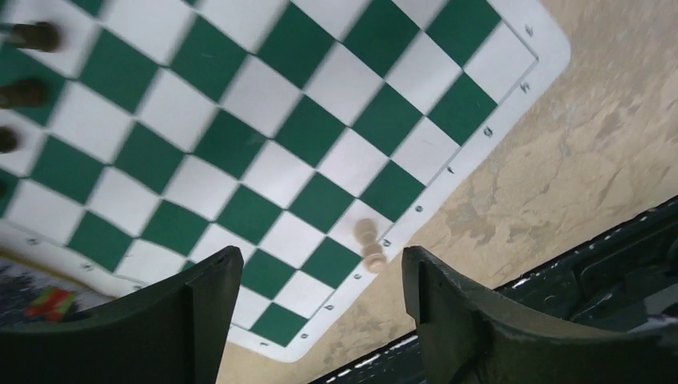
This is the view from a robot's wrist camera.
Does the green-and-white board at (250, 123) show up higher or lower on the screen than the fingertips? Higher.
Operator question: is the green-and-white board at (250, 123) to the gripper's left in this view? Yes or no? Yes.
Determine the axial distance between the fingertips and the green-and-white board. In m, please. 0.100 metres.
